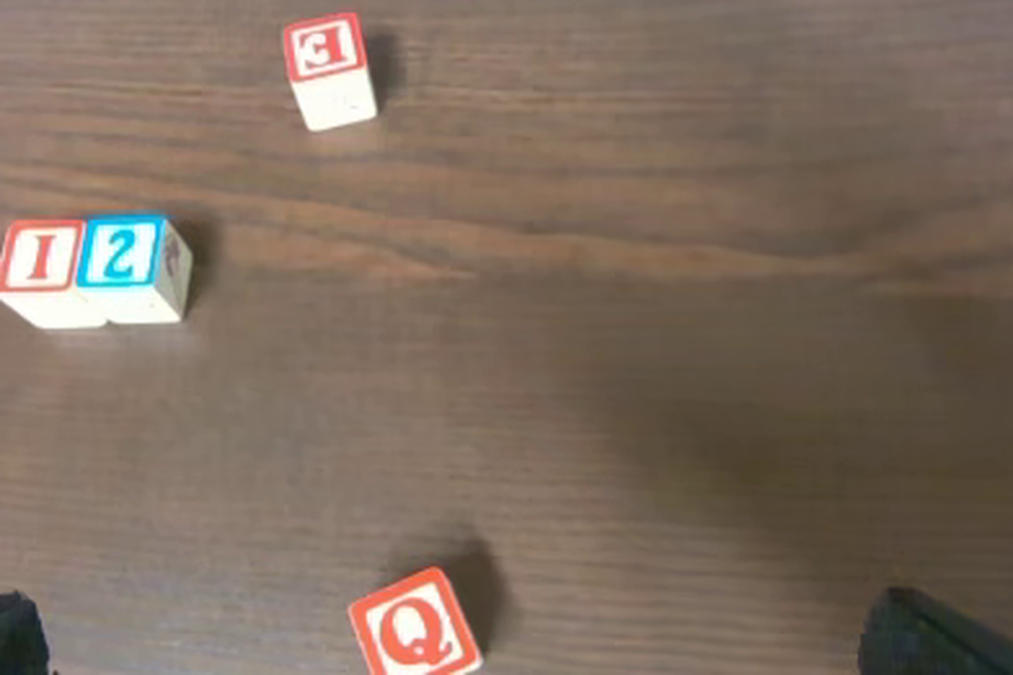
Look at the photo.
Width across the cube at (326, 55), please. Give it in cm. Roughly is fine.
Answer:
Approximately 3 centimeters
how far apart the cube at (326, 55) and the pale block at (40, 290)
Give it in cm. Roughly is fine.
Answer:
Approximately 14 centimeters
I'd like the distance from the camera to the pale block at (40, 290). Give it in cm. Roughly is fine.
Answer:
Approximately 30 centimeters
